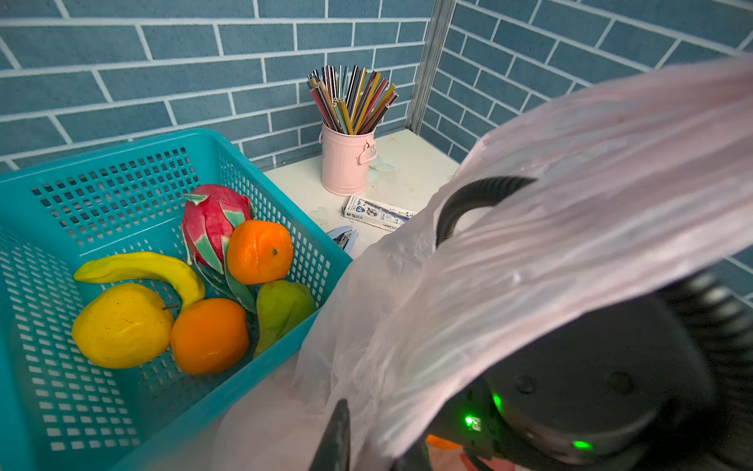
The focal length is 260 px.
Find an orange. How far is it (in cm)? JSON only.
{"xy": [210, 342], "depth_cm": 26.1}
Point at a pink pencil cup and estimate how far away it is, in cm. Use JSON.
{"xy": [349, 152], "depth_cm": 44.8}
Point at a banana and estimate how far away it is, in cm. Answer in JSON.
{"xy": [139, 265], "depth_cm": 32.1}
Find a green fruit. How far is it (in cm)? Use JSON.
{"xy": [286, 305], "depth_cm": 28.1}
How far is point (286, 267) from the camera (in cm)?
31.3
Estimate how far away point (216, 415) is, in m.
0.188
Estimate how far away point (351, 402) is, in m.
0.102
